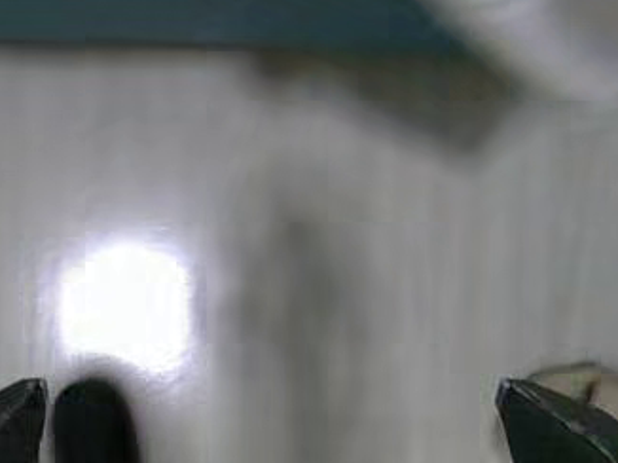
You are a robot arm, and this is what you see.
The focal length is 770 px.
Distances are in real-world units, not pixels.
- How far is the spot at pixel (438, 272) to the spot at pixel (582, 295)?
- 12.4 cm
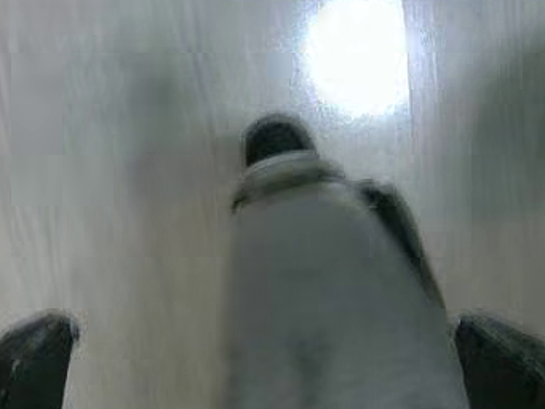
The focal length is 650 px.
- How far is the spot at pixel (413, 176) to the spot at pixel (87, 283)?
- 31.6 cm
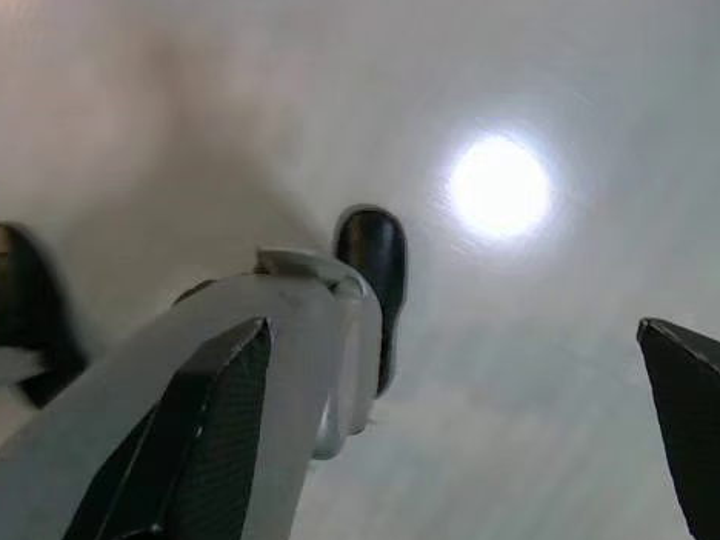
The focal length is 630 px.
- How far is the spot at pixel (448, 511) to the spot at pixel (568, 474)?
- 13.1 cm
